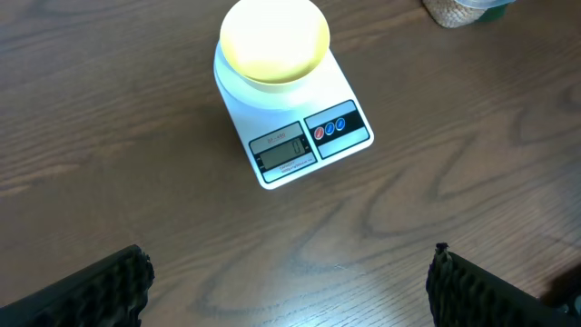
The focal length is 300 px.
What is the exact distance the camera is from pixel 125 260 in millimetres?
84

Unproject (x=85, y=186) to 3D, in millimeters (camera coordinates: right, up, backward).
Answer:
(-253, -28, -357)

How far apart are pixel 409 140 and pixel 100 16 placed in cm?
46.4

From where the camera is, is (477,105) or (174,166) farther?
(477,105)

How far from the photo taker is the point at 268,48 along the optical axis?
359mm

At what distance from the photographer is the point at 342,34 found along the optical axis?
0.42m

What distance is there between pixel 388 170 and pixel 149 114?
0.31 metres

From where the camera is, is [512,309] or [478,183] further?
[478,183]

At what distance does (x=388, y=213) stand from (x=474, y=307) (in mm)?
290

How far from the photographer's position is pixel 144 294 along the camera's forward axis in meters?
0.09

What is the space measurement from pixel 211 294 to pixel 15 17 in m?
0.47

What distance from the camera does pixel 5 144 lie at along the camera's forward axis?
36.9cm

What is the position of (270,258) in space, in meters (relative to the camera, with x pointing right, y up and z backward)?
(-0.025, -0.109, -0.340)

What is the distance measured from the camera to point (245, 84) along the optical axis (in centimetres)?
32.9

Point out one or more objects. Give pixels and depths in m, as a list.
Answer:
- bowl [271,41]: 0.360 m
- display [282,148]: 0.353 m

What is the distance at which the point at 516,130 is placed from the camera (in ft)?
1.26

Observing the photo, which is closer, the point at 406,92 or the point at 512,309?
the point at 512,309

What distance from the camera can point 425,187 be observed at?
0.36 metres
